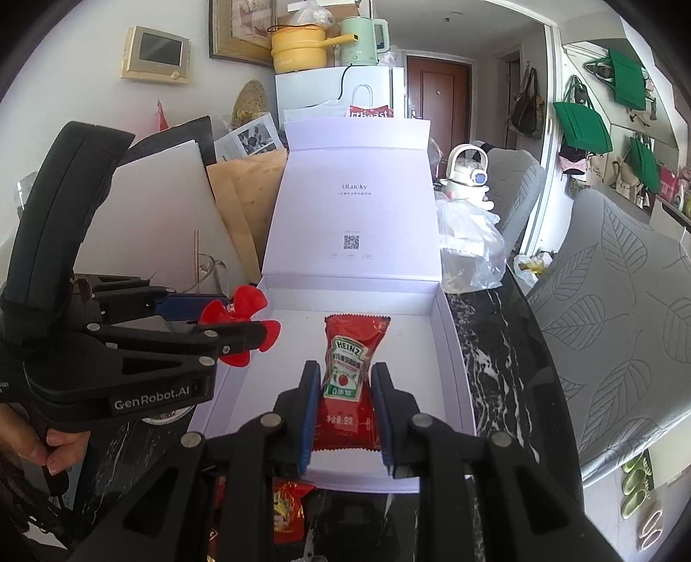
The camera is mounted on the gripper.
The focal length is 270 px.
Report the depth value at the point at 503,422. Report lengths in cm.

Approximately 21 cm.

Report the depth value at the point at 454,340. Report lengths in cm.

Approximately 24 cm.

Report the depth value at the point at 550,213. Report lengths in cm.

Approximately 147 cm.

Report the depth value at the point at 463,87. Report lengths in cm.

Approximately 256 cm.

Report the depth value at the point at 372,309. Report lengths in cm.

Approximately 34 cm.

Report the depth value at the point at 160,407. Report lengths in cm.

Approximately 7 cm.

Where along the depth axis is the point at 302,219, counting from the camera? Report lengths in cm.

Around 34 cm.

